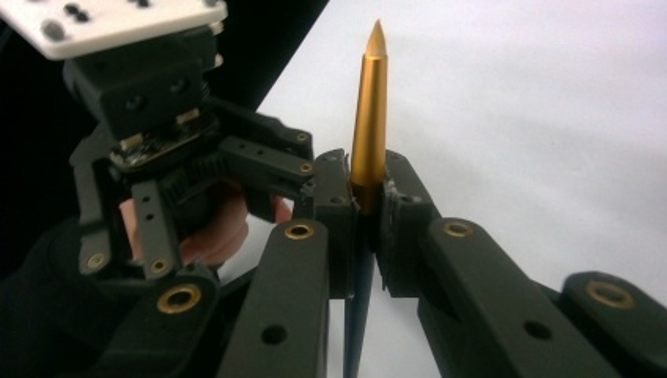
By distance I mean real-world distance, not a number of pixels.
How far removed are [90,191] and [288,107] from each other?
28.8 centimetres

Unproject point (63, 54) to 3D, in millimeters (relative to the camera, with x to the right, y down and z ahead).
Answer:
(-94, -47, 118)

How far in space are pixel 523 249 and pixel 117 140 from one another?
194mm

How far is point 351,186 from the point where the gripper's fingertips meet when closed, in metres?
0.016

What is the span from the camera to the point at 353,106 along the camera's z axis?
321 mm

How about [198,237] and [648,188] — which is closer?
[648,188]

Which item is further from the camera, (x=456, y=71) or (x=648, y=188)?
(x=456, y=71)

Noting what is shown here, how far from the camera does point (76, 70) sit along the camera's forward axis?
0.422ft

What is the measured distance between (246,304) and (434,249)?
39mm

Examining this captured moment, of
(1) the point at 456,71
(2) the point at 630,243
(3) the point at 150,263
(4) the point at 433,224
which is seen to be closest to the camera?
(4) the point at 433,224

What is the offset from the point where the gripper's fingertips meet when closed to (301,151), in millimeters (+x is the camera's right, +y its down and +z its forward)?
(-24, -24, 54)

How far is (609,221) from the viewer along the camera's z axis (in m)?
0.148

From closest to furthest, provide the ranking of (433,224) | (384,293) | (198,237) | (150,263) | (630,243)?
(433,224)
(150,263)
(630,243)
(198,237)
(384,293)

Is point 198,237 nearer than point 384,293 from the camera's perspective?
Yes

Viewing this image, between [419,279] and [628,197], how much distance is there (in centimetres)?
12.8

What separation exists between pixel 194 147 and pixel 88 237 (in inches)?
2.21

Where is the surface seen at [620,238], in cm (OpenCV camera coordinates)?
(12.1, 2.1, 14.3)

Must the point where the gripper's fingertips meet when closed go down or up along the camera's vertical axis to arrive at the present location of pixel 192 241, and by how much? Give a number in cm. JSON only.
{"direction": "down", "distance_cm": 2.3}

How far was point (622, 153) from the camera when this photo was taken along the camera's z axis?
0.156 meters

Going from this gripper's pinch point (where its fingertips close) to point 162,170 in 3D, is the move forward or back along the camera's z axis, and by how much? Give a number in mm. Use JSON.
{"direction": "forward", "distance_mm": 41}

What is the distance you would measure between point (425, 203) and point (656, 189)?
0.425ft

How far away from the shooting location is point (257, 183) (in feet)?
0.534

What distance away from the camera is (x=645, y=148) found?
15.0 cm

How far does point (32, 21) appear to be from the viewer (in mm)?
120

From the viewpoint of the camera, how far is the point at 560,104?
7.30 inches

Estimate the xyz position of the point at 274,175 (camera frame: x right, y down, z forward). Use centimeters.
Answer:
(-2.6, -0.6, 15.5)

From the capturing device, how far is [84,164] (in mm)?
149
